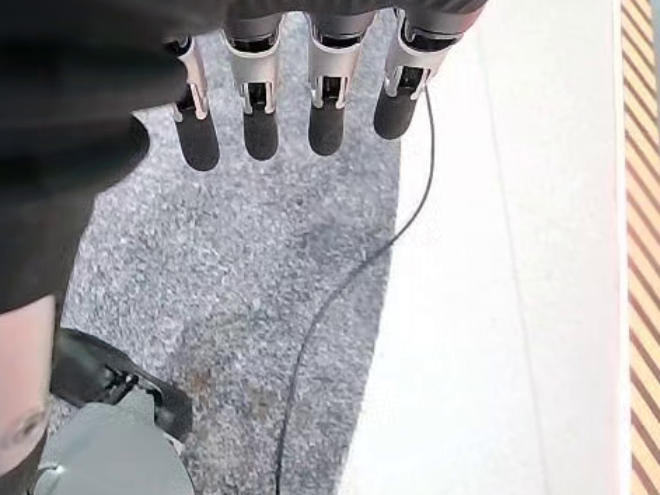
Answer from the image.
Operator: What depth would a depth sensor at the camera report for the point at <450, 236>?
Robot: The depth is 701 mm.
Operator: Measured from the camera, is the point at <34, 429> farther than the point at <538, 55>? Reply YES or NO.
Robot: NO
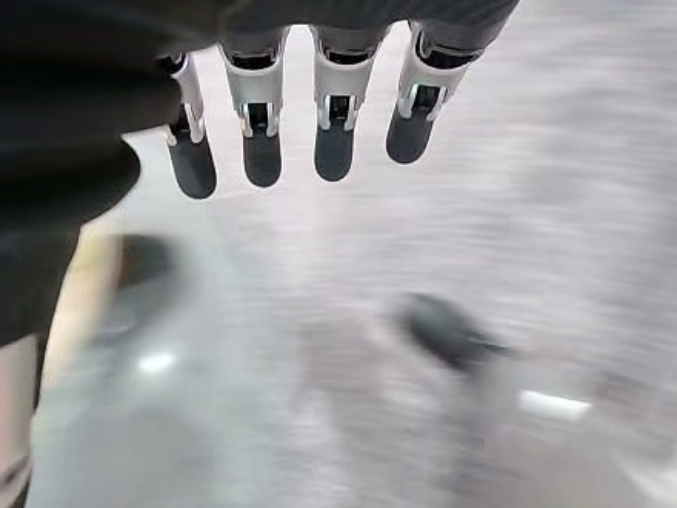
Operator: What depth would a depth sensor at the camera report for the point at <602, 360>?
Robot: The depth is 630 mm.
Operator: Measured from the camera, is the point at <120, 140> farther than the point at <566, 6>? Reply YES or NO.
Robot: NO
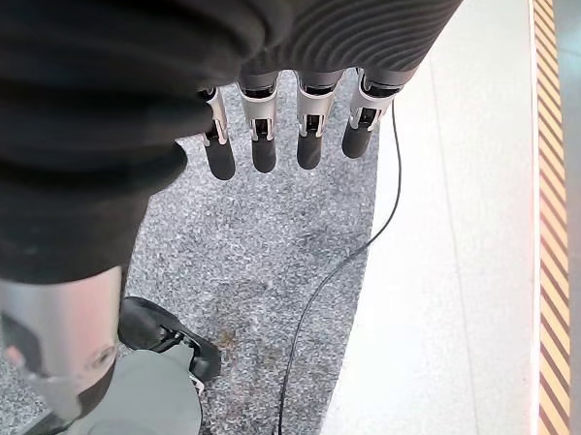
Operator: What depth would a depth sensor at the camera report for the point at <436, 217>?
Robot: The depth is 699 mm.
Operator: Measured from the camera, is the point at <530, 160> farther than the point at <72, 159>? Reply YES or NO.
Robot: YES
